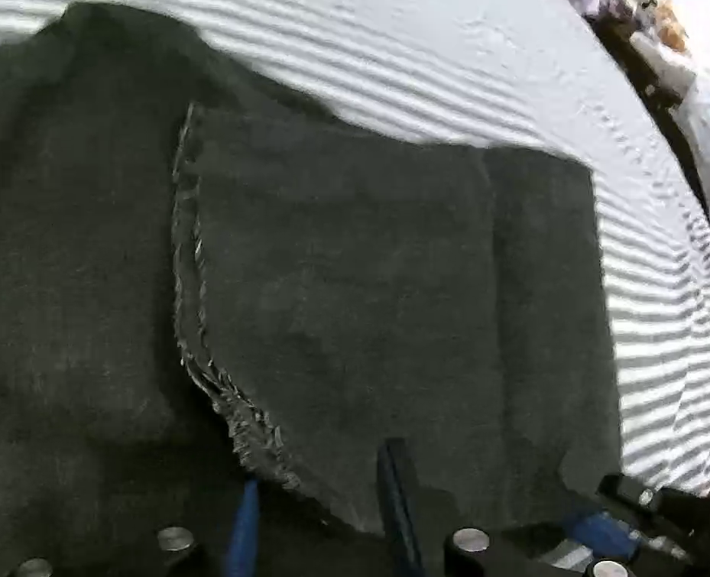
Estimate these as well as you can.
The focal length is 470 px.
Input: Which is closest to the camera between the spot at pixel <411, 133> and the frayed hem at pixel <196, 299>?
Output: The frayed hem at pixel <196, 299>.
Input: Which has the lower depth value, the spot at pixel <348, 73> or the spot at pixel <371, 380>?
Output: The spot at pixel <371, 380>.
Input: Out of the spot at pixel <364, 277> and the spot at pixel <475, 100>, which one is the farther away?
Output: The spot at pixel <475, 100>.
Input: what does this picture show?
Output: A close view of dark folded fabric with a frayed edge on a white striped-looking surface, with gripper parts at the bottom.
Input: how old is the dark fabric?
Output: can't tell from a photo
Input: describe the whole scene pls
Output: A piece of dark cloth with a folded-over section and a frayed edge lies on a white surface with striped ripples. Dark and blue gripper parts with round metal screw heads show along the bottom. There's some blurry clutter in the top right corner.
